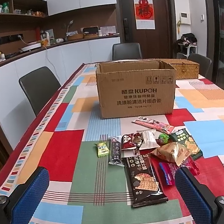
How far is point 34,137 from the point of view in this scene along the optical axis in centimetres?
42.5

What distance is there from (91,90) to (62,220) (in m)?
0.60

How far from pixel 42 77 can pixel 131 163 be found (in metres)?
0.98

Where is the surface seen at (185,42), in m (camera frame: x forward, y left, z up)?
(2.029, -1.141, 1.117)

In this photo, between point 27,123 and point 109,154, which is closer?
point 109,154

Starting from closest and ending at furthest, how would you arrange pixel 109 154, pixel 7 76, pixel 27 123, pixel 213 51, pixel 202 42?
pixel 109 154 → pixel 7 76 → pixel 27 123 → pixel 213 51 → pixel 202 42

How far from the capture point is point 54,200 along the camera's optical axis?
24.2cm

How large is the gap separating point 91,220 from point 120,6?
273.6 cm

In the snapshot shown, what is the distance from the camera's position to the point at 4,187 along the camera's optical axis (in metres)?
0.25

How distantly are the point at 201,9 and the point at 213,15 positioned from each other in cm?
25.0

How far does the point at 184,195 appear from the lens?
0.278 feet

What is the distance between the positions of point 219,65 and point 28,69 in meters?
2.35

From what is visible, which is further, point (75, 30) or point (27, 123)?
point (75, 30)

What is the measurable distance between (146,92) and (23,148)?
0.39 metres

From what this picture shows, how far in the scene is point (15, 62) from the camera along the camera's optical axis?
1.05 metres

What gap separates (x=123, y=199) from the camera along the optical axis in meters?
0.24

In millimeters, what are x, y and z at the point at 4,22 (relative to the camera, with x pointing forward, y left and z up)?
(1233, 1247, 1091)

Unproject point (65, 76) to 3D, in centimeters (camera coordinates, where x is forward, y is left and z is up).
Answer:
(221.4, 70.0, 54.6)

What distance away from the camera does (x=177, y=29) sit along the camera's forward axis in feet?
7.05

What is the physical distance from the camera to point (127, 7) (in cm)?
216.0

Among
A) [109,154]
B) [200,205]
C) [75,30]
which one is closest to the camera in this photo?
[200,205]

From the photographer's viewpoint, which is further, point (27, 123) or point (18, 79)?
point (27, 123)

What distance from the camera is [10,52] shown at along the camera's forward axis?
142.9cm
